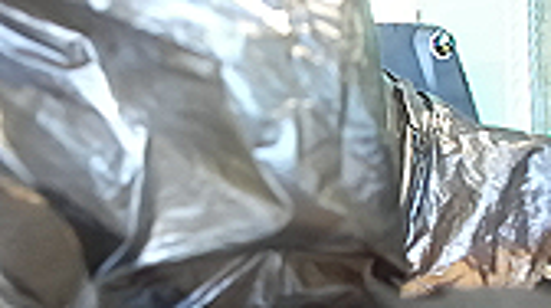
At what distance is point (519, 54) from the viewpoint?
0.675 metres

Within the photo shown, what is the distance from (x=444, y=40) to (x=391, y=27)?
4.86 inches

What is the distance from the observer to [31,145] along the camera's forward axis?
0.266ft

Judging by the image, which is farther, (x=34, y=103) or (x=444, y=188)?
(x=444, y=188)

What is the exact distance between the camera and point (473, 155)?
0.426 feet

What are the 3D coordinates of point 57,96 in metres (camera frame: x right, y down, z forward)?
(-0.061, -0.016, 0.083)

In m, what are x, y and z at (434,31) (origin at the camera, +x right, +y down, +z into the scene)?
(0.311, -0.241, 0.581)

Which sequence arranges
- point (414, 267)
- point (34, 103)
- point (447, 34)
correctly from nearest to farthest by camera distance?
point (34, 103), point (414, 267), point (447, 34)

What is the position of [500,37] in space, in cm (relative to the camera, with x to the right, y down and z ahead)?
(51.1, -26.6, 67.5)

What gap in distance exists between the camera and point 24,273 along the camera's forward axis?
0.093 m

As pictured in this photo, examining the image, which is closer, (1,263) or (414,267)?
(1,263)

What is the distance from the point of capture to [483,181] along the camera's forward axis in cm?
12.6

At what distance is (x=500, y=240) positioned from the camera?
0.124 meters

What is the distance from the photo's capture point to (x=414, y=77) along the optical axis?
1.747ft

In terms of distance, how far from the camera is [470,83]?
66.1 cm

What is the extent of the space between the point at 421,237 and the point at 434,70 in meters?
0.557

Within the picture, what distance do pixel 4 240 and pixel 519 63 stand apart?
0.892 metres

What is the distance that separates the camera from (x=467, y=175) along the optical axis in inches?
4.99

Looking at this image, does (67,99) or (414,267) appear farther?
(414,267)

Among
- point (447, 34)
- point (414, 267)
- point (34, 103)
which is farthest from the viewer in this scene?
point (447, 34)

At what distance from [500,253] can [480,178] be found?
3.2cm

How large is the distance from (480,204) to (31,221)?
0.160 metres

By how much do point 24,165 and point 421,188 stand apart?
136 millimetres
